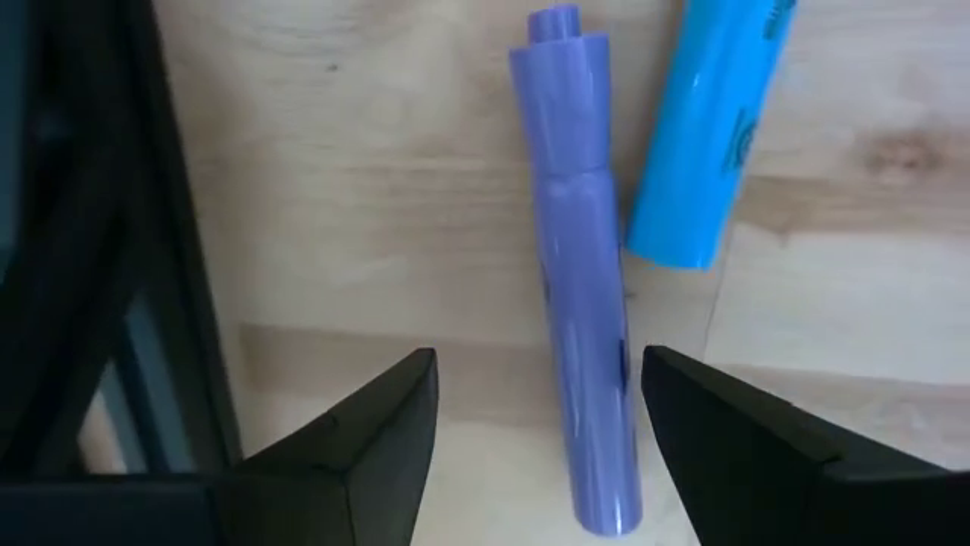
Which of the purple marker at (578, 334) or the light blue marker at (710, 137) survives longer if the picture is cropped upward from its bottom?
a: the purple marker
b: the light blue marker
b
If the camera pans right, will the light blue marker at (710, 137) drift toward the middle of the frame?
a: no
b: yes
b
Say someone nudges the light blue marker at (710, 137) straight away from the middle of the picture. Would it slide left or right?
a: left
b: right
b
